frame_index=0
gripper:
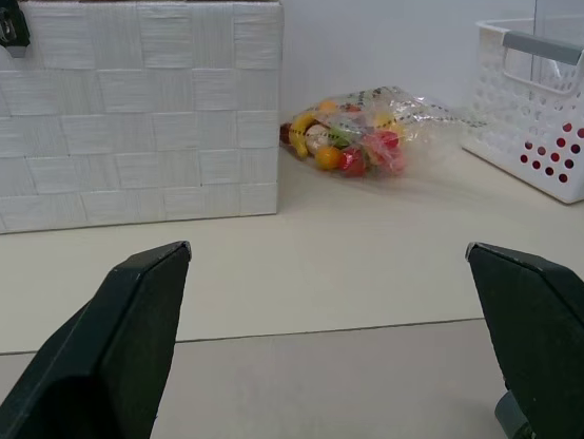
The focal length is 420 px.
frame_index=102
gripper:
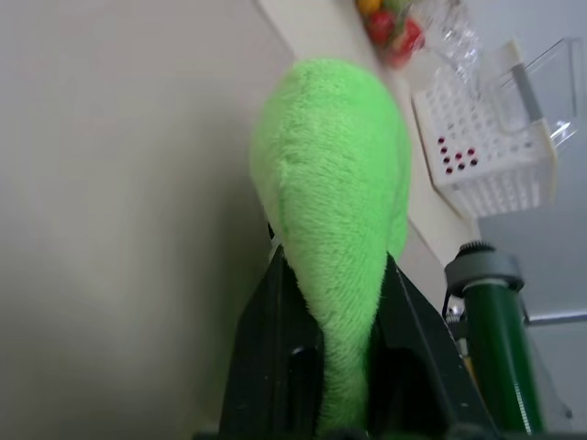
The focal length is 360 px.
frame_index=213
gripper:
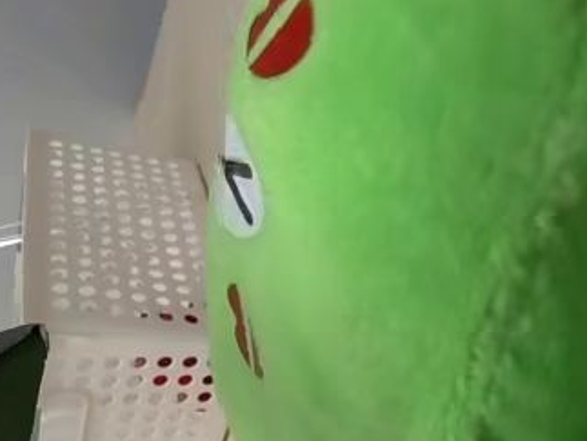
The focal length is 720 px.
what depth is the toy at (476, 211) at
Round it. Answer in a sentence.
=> From the viewpoint of this photo, the toy at (476, 211) is 7 cm away.
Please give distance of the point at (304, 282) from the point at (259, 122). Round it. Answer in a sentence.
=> As the crow flies, the point at (304, 282) to the point at (259, 122) is 2 cm.
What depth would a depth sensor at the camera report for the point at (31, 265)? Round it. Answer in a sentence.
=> The distance between the lens and the point at (31, 265) is 40 cm.
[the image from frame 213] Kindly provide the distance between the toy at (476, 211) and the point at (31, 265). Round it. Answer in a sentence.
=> The distance from the toy at (476, 211) to the point at (31, 265) is 38 cm.
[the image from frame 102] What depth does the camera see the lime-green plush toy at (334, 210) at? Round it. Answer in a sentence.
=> The lime-green plush toy at (334, 210) appears at a camera distance of 6 cm.
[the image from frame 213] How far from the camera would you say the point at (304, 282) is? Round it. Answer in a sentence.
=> The range from the camera to the point at (304, 282) is 8 cm.
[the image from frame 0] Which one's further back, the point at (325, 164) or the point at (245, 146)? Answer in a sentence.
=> Of the point at (325, 164) and the point at (245, 146), the one farther from the camera is the point at (325, 164).
